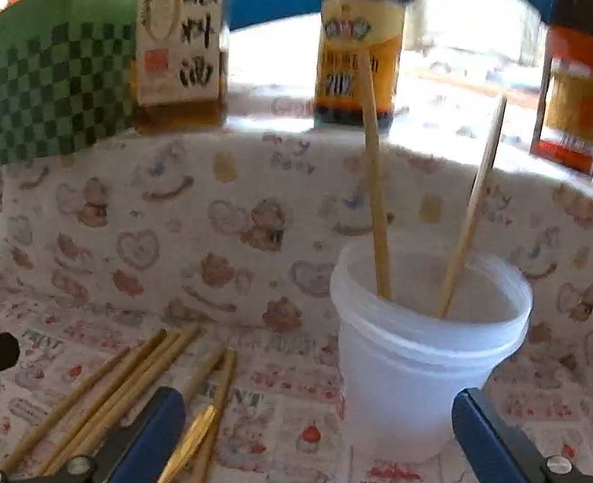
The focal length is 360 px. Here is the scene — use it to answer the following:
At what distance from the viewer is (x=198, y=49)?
0.208m

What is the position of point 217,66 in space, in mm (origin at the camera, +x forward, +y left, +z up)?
(219, 55, 121)

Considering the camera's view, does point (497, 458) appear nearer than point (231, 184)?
Yes

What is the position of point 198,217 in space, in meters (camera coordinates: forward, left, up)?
(0.233, 0.066, 0.017)

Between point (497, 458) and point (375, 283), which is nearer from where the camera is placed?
point (497, 458)

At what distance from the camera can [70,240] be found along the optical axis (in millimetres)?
247

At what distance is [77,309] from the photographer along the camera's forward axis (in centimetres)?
27.7

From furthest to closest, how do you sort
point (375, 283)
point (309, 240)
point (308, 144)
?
point (309, 240)
point (308, 144)
point (375, 283)

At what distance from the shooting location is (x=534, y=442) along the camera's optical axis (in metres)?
0.164

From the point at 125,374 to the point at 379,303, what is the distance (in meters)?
0.183

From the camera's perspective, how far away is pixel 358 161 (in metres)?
0.207

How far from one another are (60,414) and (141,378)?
0.064m

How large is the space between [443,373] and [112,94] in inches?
11.04

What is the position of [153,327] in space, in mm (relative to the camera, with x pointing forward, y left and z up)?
(264, 116, -66)

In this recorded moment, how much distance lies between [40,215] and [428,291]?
0.981ft

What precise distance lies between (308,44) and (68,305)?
0.311 meters

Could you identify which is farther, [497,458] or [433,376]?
[433,376]

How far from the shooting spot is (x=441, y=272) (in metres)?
0.188

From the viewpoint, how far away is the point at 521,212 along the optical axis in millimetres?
200

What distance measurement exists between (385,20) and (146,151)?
17.9 cm

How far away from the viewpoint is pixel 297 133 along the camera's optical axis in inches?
8.44

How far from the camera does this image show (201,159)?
21.8 cm

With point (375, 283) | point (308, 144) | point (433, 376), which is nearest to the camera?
point (433, 376)
